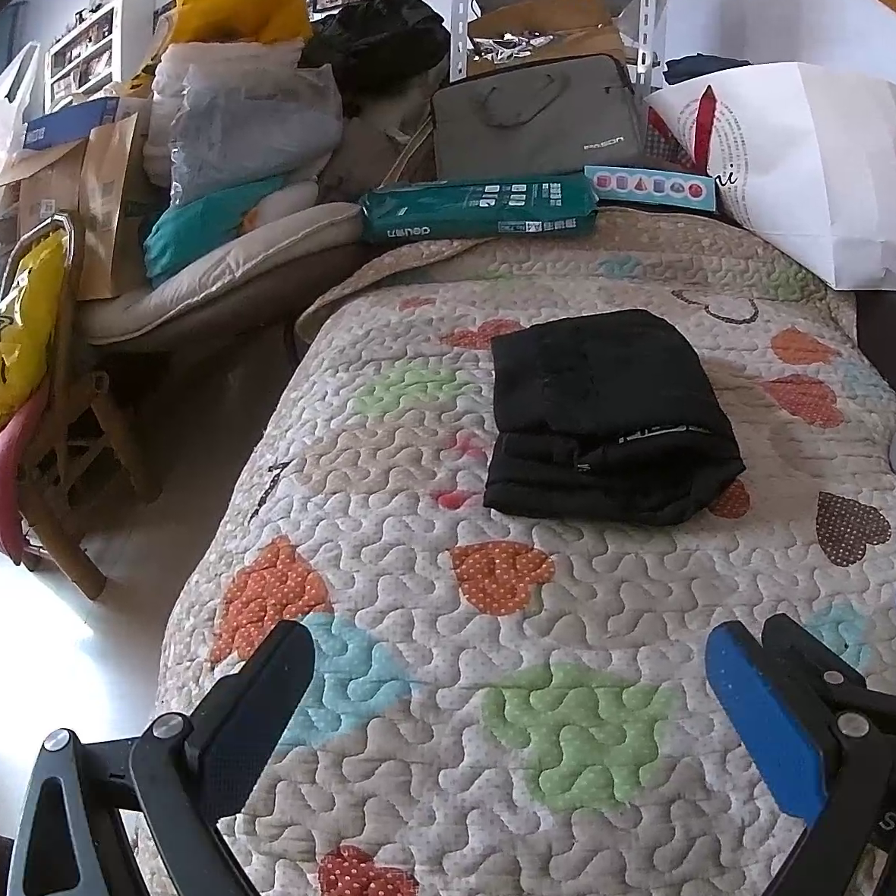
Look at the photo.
Q1. Is the black pants or the white paper bag at (818, 167) the nearer one?
A1. The black pants are the nearer one.

Q2. Is the grey laptop bag at (536, 126) or the green package the nearer one?
A2. The green package is the nearer one.

Q3. need width of the black pants
Answer in millimeters.
A3. Something like 162 millimetres.

Q4. Please give distance of the green package at (481, 208) from the quilted bed cover at (575, 623). Answer in millimeters.
A4. Close to 546 millimetres.

